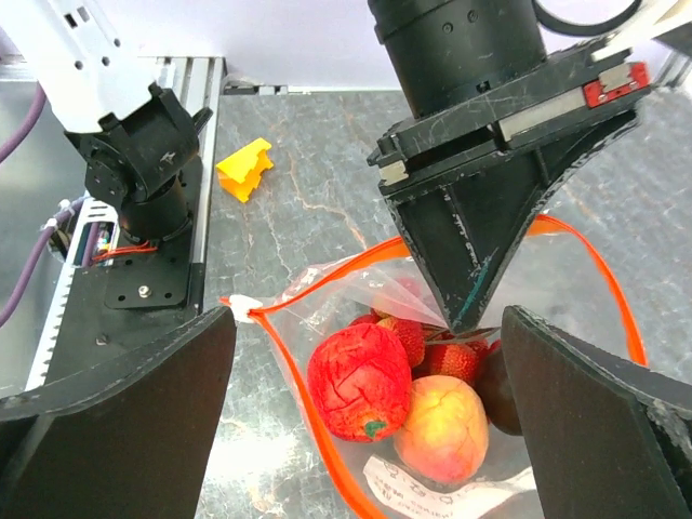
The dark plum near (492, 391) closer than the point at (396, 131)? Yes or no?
no

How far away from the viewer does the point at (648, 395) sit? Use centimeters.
7cm

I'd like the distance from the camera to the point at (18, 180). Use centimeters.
52cm

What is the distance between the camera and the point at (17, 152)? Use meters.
0.54m

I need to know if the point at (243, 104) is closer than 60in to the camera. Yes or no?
yes

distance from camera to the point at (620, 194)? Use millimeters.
551mm

